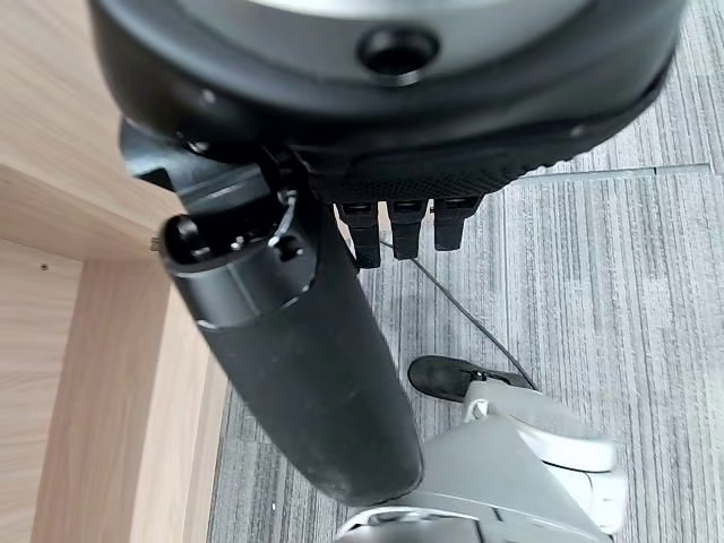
<question>Depth estimate for the point at (579, 454), please. Use cm. Leave out the unit.</question>
<answer>25.3</answer>
<question>Estimate the camera's range to the point at (539, 497). Use cm. Leave out the unit.</question>
<answer>16.5</answer>
<question>I need the actual distance from the point at (706, 524) to the point at (196, 132), not the on-screen one. Use cm. Leave out the unit.</question>
<answer>77.9</answer>
<question>Say which is nearer to the lens: the point at (550, 188) or the point at (196, 132).</question>
<answer>point at (196, 132)</answer>
<question>Which object lies further away from the lens, the point at (661, 86) or the point at (706, 524)?</question>
<answer>point at (706, 524)</answer>
<question>camera to the point at (603, 207) distance pls
Use cm. Leave out the unit.</question>
<answer>60.0</answer>
<question>What's the distance between the point at (539, 497) and the point at (579, 454) (cm)? Leave out the unit.</question>
<answer>11.9</answer>
